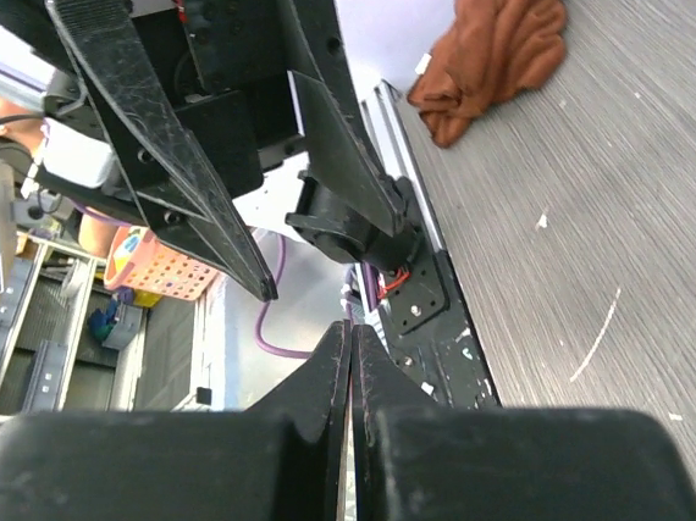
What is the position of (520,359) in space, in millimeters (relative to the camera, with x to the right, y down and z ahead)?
(145, 83, 396)

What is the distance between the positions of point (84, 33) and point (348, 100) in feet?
0.308

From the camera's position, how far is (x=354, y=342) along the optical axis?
0.122 meters

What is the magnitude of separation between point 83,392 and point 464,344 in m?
3.708

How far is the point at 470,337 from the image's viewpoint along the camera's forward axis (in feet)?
1.450

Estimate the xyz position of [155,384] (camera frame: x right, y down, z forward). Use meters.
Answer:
(-1.288, 0.835, 3.204)

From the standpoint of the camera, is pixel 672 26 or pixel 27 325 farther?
pixel 27 325

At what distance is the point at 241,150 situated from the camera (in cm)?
22.1

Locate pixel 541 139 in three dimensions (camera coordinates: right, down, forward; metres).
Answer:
(0.186, -0.116, 0.459)

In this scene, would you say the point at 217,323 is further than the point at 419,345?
Yes

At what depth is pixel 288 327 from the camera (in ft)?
2.281

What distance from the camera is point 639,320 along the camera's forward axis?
335 millimetres

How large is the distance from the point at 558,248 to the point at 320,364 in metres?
0.354

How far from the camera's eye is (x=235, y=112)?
0.694ft

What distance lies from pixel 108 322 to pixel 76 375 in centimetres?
42.4

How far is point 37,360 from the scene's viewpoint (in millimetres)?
3220

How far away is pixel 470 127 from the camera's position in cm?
54.3

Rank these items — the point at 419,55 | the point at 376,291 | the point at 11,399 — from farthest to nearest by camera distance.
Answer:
the point at 11,399, the point at 419,55, the point at 376,291

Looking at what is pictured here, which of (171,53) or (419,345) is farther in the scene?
(419,345)

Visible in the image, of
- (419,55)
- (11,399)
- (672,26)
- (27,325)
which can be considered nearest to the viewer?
(672,26)

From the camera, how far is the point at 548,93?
472mm

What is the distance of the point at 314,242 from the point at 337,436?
405mm

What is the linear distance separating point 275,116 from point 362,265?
1.289 feet
